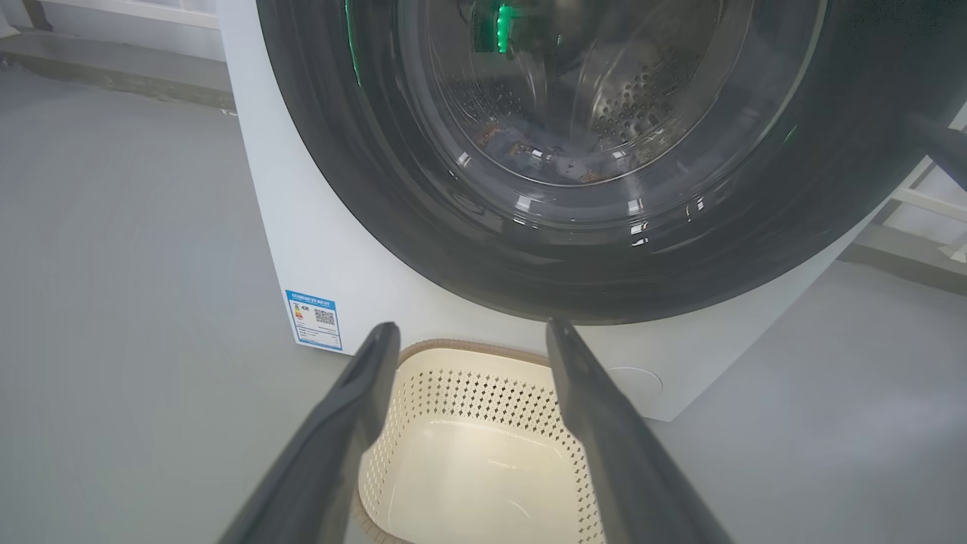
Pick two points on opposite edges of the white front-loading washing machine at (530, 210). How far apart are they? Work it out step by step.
Physical size ≈ 51.4 cm
Endpoints: (261, 210), (873, 210)
Size in the image = 873 − 261 = 612 px
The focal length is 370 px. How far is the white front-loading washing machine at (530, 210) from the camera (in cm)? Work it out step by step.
Depth = focal length × physical size ÷ size in the image = 370 × 51.4 ÷ 612 = 31.1 cm
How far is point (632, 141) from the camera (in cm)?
31.1
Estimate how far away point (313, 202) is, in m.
0.357
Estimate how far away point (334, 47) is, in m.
0.256
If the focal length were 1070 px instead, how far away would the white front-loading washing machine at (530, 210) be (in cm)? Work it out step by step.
Depth = focal length × physical size ÷ size in the image = 1070 × 51.4 ÷ 612 = 89.9 cm
